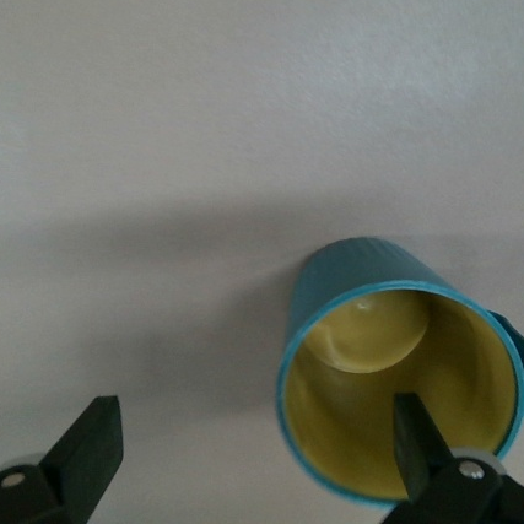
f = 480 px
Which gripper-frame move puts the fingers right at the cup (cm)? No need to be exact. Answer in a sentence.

Seen from the gripper's frame, the fingertips reach the cup by moving 6 cm right, 0 cm up and 7 cm forward.

